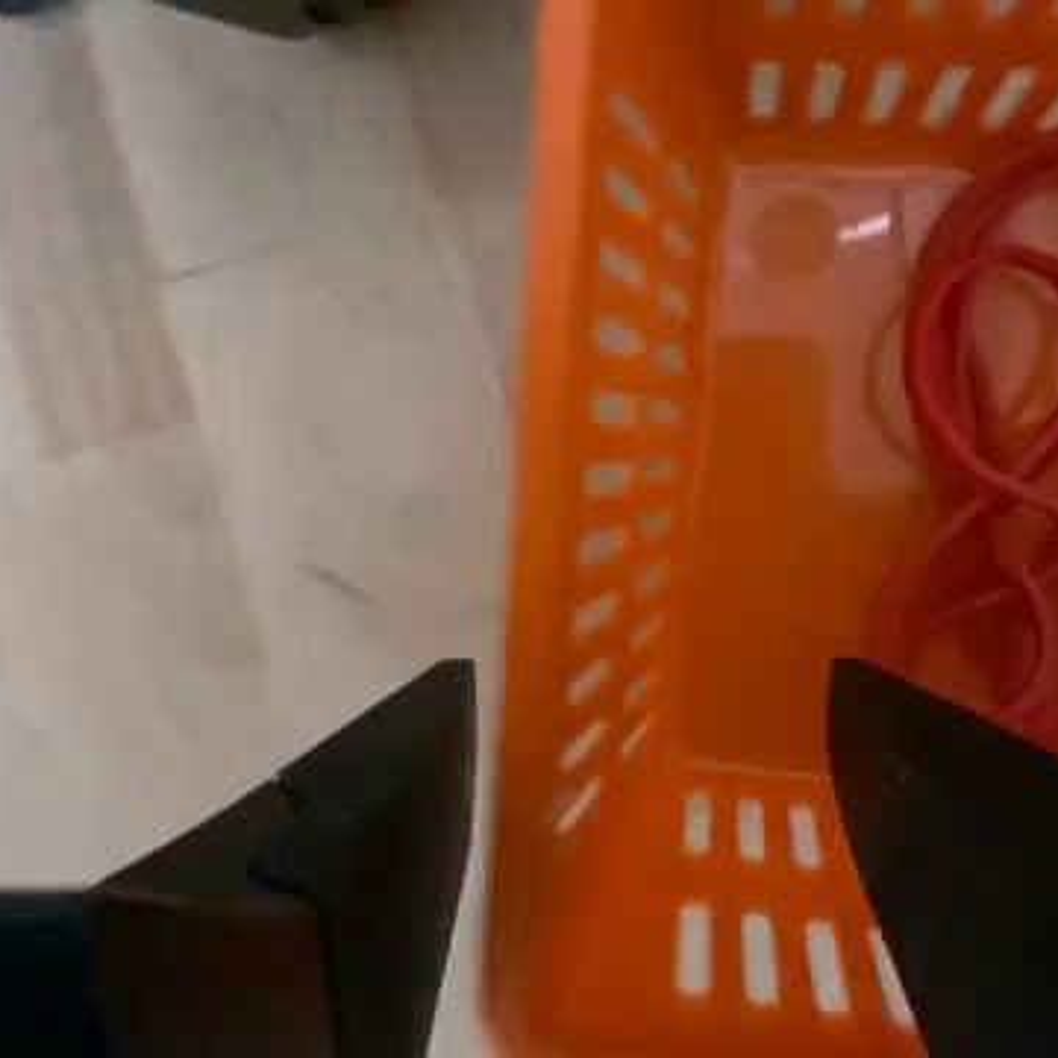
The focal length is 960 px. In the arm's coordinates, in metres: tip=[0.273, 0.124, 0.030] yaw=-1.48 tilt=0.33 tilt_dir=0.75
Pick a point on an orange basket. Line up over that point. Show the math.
Orange basket: pixel (627, 442)
Where the gripper would land: (649, 694)
Offset right in the image ≈ -0.001 m
Offset up in the image ≈ 0.029 m
Image right, in the arm's axes = (cos(yaw), sin(yaw)) = (cos(-1.48), sin(-1.48)) = (0.091, -0.996)
Image up, in the arm's axes = (-sin(yaw), cos(yaw)) = (0.996, 0.091)
Move = offset right × image right + offset up × image up = -0.001 × (0.091, -0.996) + 0.029 × (0.996, 0.091) = (0.029, 0.004) m
Goal = tip + move = (0.273, 0.124) + (0.029, 0.004) = (0.302, 0.128) m
Distance to move = √(0.029² + 0.004²) = 0.029 m
Already lined up (within 0.02 m)? 0.029 ≥ 0.02, so no
